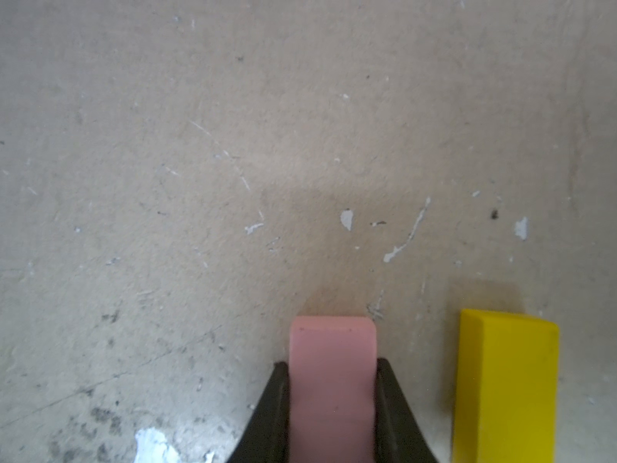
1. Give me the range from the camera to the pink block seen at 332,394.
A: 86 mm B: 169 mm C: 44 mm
A
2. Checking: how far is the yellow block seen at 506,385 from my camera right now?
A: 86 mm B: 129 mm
A
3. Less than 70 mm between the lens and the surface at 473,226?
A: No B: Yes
A
